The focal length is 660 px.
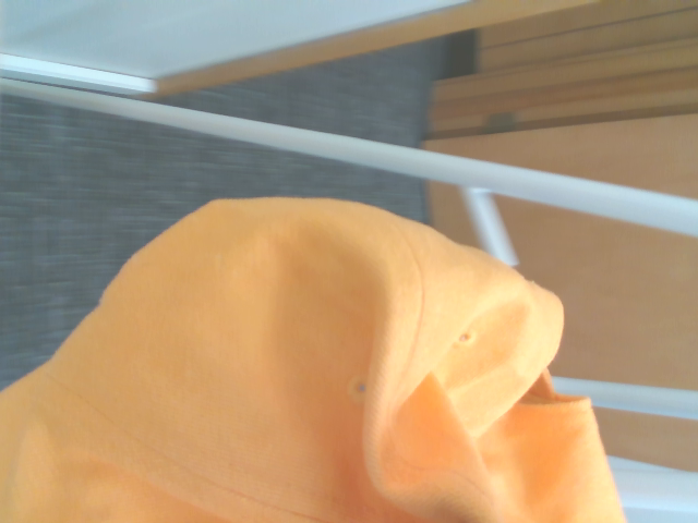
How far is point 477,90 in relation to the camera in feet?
6.24

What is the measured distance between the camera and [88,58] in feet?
3.25

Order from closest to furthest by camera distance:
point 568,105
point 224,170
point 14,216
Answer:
point 14,216 < point 224,170 < point 568,105

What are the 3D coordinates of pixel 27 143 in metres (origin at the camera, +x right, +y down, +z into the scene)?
(-0.526, -0.184, 1.086)

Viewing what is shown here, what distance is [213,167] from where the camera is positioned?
1367 millimetres

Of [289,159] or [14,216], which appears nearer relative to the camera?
[14,216]

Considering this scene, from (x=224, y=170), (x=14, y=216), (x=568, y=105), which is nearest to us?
(x=14, y=216)

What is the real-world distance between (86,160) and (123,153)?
0.07 m

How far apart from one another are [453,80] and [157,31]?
1259mm

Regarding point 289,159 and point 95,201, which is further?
point 289,159

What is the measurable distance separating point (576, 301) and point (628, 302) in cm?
13.4

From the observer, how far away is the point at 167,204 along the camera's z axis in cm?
128.9

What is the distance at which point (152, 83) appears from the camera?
3.734ft

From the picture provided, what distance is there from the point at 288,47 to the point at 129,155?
465 mm

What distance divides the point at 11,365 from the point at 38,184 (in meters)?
0.30

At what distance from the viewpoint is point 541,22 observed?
1.78 m

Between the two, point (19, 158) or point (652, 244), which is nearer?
point (19, 158)

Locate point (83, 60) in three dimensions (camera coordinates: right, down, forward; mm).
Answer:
(-403, -295, 1006)

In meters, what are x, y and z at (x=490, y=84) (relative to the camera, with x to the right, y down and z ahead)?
(0.392, -0.484, 1.872)

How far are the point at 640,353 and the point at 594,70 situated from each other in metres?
0.72

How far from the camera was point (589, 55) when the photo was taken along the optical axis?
1.68 m

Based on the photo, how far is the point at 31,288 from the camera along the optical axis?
3.597 feet

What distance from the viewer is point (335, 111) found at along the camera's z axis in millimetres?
1662
